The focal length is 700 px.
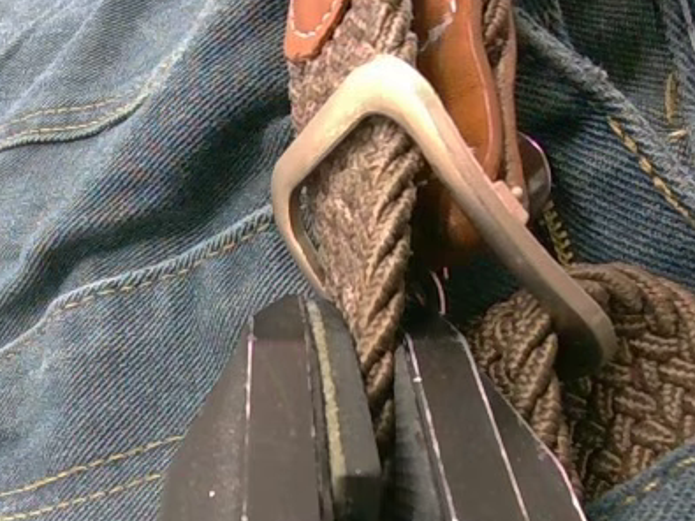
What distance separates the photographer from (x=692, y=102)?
0.107 meters

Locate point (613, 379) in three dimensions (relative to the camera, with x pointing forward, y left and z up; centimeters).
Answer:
(8.5, -3.2, -1.4)

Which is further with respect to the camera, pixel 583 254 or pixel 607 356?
pixel 583 254

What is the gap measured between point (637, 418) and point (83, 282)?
0.114 meters

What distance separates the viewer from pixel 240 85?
0.131 metres

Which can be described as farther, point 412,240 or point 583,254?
point 583,254

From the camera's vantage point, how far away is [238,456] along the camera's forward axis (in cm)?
6.0

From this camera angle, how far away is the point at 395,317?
0.243 ft

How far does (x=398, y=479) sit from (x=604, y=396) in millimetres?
30

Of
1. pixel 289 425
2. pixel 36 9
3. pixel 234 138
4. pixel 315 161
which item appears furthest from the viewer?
pixel 36 9

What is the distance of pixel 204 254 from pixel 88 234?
1.23 inches

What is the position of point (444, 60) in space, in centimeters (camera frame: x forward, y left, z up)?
(8.4, -1.1, 2.4)

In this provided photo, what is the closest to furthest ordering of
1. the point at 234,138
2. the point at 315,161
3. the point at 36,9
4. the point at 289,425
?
the point at 289,425, the point at 315,161, the point at 234,138, the point at 36,9

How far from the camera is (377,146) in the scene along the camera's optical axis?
81 millimetres

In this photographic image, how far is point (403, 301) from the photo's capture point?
77 mm

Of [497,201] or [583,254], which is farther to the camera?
[583,254]

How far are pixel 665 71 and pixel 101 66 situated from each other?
152 mm

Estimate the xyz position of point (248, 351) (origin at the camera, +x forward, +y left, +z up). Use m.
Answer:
(0.070, 0.010, -0.009)

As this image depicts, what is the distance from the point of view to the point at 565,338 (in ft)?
0.256

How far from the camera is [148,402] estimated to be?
12.9 cm

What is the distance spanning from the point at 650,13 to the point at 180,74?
0.275 ft

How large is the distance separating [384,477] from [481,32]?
2.07 inches

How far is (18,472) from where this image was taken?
0.455 ft
